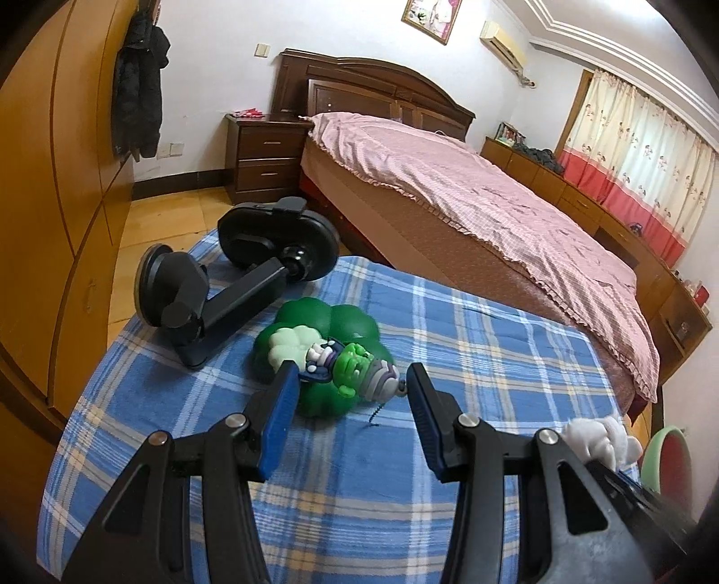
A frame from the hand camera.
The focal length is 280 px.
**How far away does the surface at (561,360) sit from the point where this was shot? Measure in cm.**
26.5 cm

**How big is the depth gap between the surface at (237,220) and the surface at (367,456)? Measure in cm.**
6.0 cm

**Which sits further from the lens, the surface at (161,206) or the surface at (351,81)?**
The surface at (351,81)

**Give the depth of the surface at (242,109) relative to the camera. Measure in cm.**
132.8 cm

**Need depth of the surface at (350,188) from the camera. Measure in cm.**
118.7 cm

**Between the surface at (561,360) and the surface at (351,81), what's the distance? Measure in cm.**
205.7 cm

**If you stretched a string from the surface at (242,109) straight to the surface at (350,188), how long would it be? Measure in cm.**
98.0 cm

